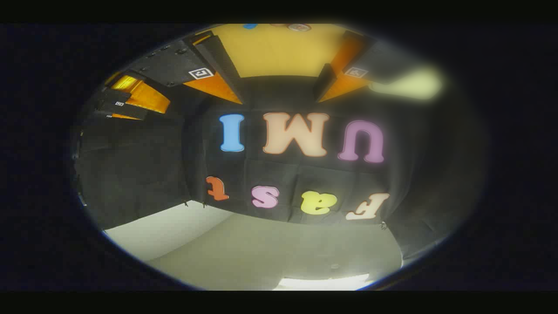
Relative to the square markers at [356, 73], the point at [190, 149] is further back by 799mm.
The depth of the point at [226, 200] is 990mm.
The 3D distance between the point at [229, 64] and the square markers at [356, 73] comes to 95mm.
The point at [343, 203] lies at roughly 833mm from the camera.
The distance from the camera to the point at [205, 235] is 1720mm.
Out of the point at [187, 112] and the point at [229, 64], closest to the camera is the point at [229, 64].
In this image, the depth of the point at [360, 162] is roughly 708mm.
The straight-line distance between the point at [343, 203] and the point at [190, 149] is 1186mm.
